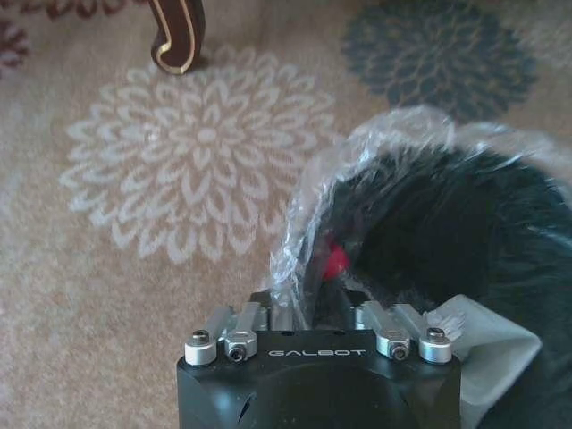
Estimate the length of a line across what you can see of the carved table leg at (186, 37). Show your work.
True size ≈ 8.2 cm
Edge pixels: (156, 37), (203, 37)
Size in the image = 203 - 156 = 47 px
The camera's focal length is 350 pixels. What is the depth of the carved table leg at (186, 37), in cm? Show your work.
Distance = focal length · true size / size in the image = 350 · 8.2 / 47 = 61.1 cm
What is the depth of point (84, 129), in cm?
58.6
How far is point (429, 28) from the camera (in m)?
0.726
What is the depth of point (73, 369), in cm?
41.6
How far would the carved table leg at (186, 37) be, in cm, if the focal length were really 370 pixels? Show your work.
Distance = focal length · true size / size in the image = 370 · 8.2 / 47 = 64.6 cm
